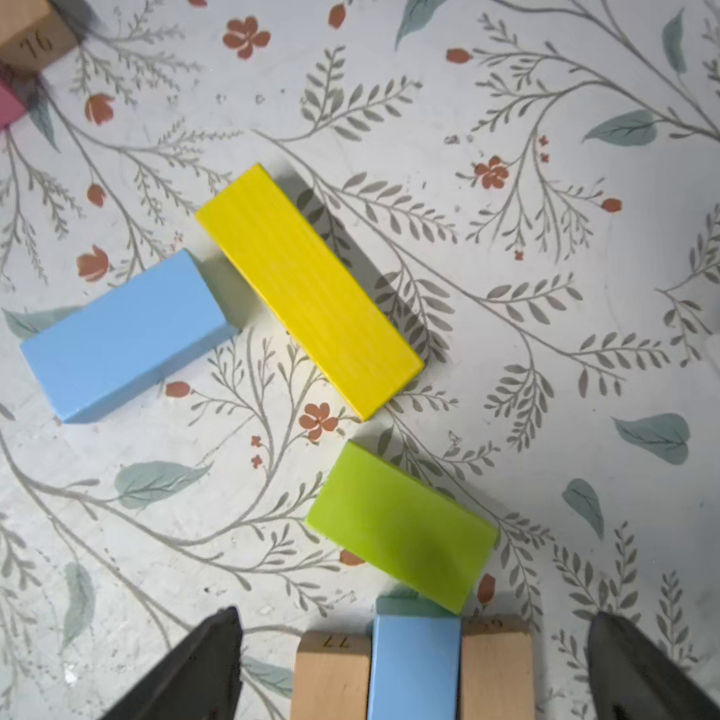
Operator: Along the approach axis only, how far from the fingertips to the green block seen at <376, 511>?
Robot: 5 cm along the approach axis.
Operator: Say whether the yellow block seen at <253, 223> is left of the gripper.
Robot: yes
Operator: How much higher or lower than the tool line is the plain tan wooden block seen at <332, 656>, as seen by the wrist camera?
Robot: 5 cm down relative to the gripper axis.
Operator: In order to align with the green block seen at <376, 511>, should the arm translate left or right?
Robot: Easy: left.
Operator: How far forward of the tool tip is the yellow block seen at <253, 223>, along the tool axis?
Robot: Roughly 10 cm.
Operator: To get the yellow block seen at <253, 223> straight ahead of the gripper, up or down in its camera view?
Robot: Up.
